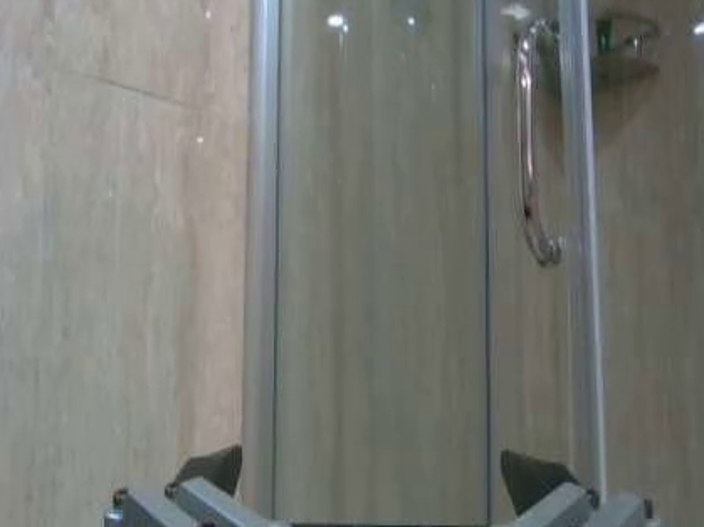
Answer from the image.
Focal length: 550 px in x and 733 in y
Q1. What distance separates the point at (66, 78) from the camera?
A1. The point at (66, 78) sits about 0.645 metres away.

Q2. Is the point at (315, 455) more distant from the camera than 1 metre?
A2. No.

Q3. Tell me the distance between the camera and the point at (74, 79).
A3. Roughly 0.650 metres from the viewpoint.

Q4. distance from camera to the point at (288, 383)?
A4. Its depth is about 0.726 metres.

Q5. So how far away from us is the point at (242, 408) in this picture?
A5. The depth is 0.748 metres.

